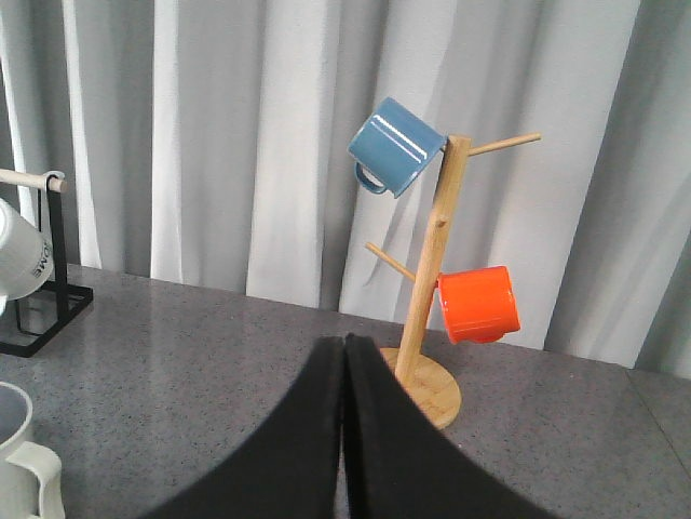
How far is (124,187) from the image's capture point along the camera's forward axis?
72.9 centimetres

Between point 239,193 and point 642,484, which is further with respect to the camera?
point 239,193

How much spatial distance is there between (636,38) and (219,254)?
0.568 metres

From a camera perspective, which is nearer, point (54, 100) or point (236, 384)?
point (236, 384)

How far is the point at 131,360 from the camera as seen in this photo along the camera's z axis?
0.581 meters

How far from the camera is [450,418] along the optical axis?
1.823ft

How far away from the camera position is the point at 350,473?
3.85 inches

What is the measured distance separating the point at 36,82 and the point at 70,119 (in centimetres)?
5.7

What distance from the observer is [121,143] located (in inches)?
27.62

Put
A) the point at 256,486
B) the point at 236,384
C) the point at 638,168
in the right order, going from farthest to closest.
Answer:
the point at 638,168, the point at 236,384, the point at 256,486

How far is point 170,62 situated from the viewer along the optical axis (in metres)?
0.610

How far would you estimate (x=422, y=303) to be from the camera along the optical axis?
1.789 feet

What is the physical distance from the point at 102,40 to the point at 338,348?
657mm

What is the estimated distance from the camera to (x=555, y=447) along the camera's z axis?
55.2cm

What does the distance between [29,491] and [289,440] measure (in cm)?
39.5

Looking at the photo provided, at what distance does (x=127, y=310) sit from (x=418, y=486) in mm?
666

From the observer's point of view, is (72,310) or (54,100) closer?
(72,310)

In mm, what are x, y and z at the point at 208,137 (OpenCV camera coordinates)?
(-169, -139, 679)

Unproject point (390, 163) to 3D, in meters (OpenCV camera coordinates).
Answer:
(0.043, -0.074, 0.476)

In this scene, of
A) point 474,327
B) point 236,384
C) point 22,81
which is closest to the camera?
point 474,327

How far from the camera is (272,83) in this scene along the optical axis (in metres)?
0.633

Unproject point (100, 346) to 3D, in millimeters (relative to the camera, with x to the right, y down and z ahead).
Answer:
(-268, 111, 597)

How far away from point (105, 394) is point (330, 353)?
50.1 cm
